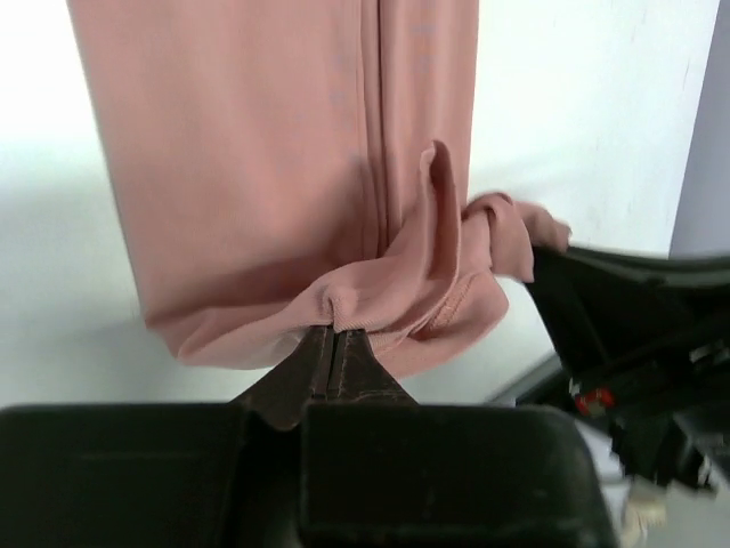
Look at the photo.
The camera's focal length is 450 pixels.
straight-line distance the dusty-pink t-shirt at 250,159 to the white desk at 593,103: 0.326 metres
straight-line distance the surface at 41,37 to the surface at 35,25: 0.004 metres
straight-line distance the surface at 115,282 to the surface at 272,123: 0.103 metres
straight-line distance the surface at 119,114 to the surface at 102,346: 0.100 metres
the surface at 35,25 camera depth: 0.155 metres
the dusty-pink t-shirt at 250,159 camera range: 0.215 metres
